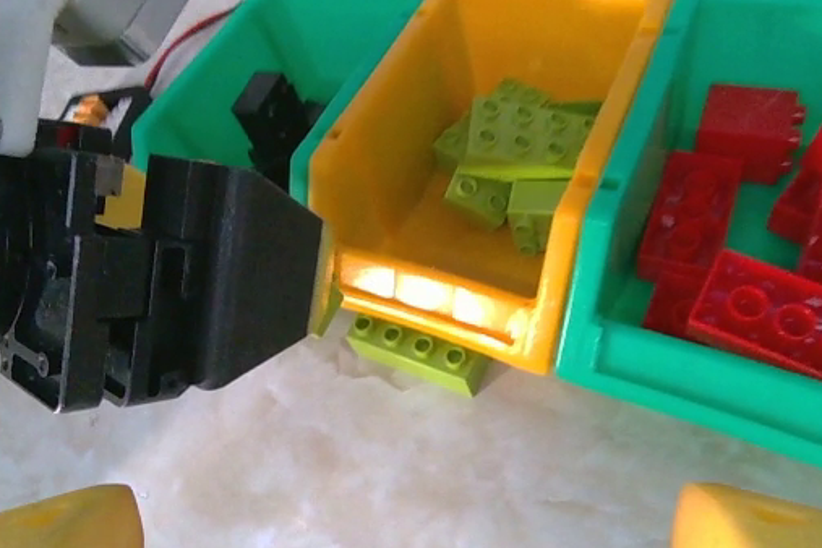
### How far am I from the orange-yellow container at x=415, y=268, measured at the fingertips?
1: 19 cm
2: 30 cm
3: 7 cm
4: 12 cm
1: 19 cm

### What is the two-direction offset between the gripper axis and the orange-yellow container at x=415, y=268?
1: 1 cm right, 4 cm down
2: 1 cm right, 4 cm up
1: 1 cm right, 4 cm down

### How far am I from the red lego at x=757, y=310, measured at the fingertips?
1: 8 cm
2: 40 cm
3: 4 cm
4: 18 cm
4: 18 cm

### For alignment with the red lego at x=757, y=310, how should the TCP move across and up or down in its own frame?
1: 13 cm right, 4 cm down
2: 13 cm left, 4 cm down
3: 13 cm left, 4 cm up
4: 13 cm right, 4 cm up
1: 13 cm right, 4 cm down

